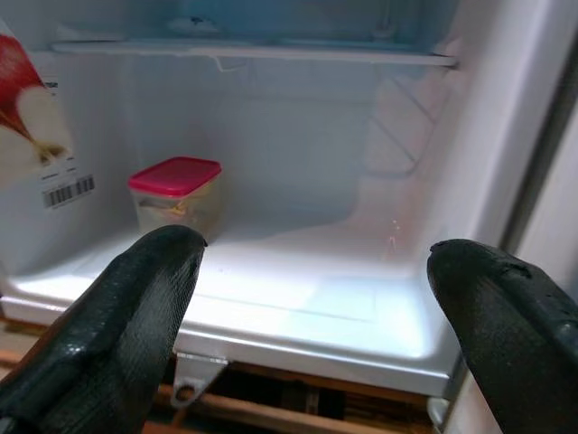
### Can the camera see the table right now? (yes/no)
No.

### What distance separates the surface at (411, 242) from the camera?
~36.6 cm.

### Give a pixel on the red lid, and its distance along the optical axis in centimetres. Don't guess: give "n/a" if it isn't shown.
(174, 194), 32.0 cm

